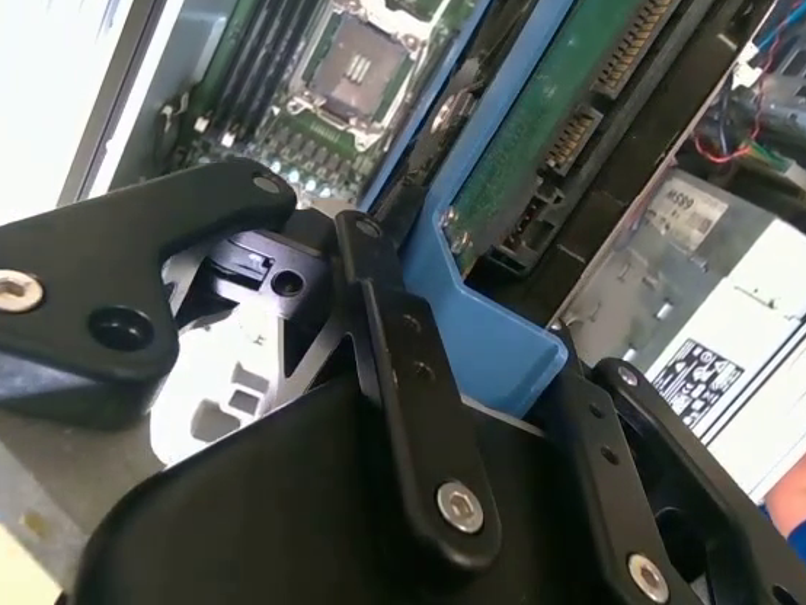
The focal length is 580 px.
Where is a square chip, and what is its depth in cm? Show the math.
Location: (362, 60)
Edges: (337, 115), (380, 31)
Size in pixels = √((380 - 337)² + (115 - 31)²) = 94 px
Physical size ≈ 6.8 cm
Distance = focal length · physical size / size in pixels = 580 · 6.8 / 94 = 42.0 cm
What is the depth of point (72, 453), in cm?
6.2
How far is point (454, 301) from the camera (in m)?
0.11
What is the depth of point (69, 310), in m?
0.07
